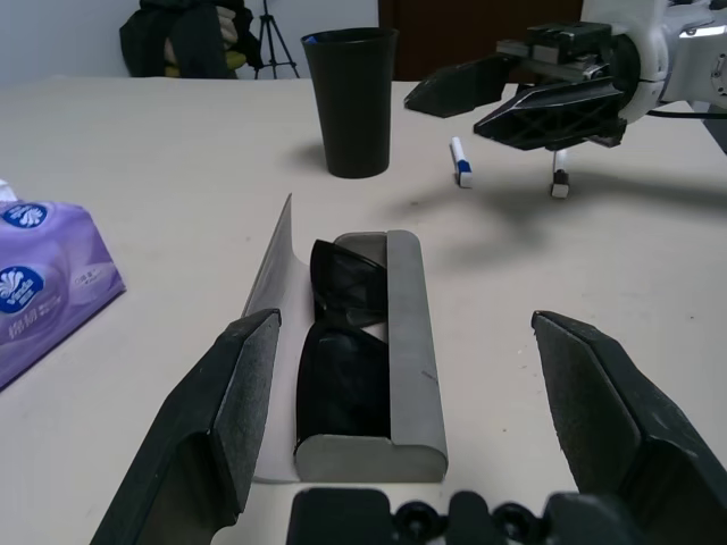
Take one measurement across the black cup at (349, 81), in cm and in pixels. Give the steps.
Physical size ~ 13.4 cm
Opposite edges: (349, 30), (349, 177)
Size in pixels = 177 - 30 = 147 px
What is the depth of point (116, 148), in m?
0.538
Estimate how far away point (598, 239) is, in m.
0.301
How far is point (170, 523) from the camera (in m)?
0.067
